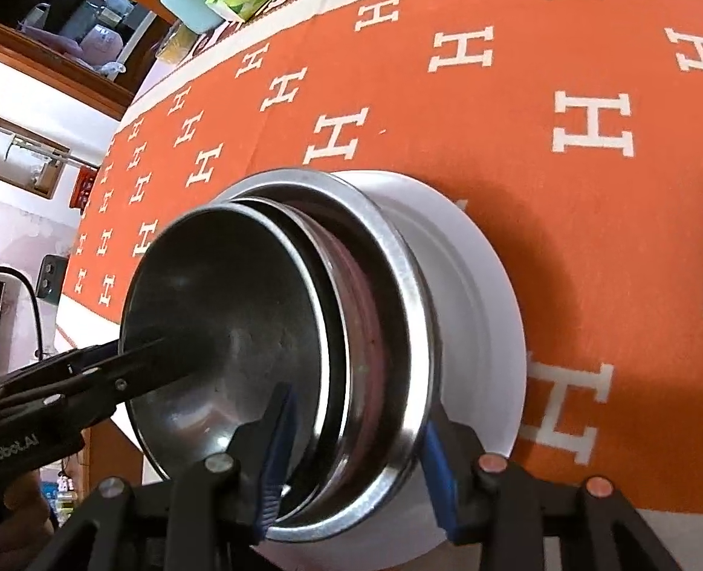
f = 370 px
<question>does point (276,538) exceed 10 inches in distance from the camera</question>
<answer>No.</answer>
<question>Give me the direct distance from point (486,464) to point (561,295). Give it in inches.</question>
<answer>4</answer>
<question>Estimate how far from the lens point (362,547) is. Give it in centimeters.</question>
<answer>15</answer>
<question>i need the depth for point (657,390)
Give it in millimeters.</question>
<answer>112</answer>
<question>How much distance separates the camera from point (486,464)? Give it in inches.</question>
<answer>3</answer>
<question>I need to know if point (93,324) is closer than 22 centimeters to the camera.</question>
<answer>No.</answer>
